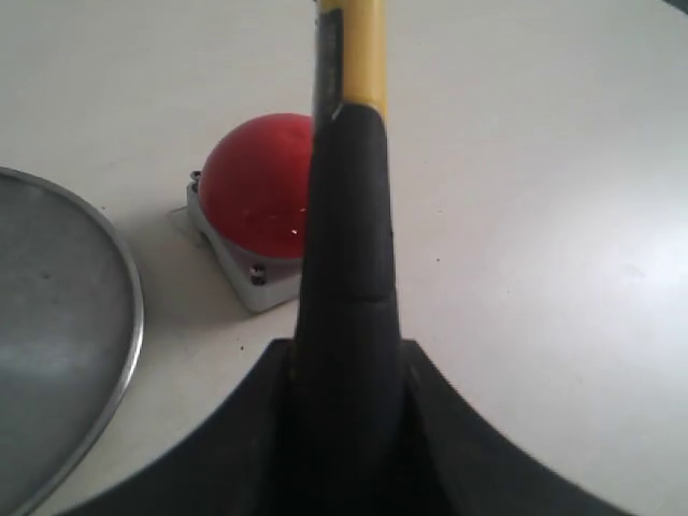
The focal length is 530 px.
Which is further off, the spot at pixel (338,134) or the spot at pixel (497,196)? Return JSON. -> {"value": "spot at pixel (497,196)"}
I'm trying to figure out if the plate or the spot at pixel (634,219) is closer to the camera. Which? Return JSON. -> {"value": "plate"}
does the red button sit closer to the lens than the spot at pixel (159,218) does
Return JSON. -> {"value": true}
